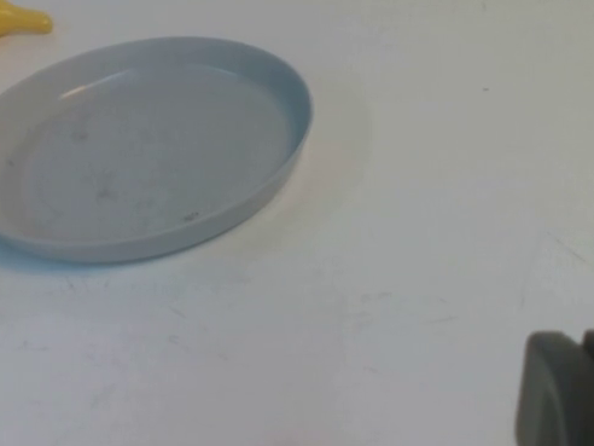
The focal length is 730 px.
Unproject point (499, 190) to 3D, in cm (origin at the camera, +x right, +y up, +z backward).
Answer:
(9.5, 1.5, -34.7)

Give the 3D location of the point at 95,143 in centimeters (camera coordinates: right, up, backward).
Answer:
(-11.0, 4.3, -40.5)

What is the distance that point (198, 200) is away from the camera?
1.176ft

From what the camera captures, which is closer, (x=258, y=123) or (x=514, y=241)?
(x=514, y=241)

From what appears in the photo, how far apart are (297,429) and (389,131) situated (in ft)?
0.62

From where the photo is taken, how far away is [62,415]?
0.27m

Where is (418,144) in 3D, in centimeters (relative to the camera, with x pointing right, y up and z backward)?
(6.3, 4.1, -38.1)

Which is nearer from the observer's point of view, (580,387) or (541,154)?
(580,387)

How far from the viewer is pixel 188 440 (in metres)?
0.26

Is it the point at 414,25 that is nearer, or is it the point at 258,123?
the point at 258,123

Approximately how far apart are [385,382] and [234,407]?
56 millimetres

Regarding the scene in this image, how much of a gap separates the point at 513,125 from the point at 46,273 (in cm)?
24.4

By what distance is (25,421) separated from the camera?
0.27 meters

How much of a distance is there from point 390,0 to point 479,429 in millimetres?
344

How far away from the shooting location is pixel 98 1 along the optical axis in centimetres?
55.7

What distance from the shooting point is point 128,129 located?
0.41m

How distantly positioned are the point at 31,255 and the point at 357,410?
0.573 ft

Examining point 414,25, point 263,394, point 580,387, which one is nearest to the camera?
point 580,387

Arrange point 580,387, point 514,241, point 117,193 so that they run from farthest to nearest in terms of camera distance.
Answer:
point 117,193 → point 514,241 → point 580,387

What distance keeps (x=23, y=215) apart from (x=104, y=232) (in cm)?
4.6

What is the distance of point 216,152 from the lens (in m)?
0.39

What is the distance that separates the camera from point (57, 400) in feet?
0.91

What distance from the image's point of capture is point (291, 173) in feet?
1.22
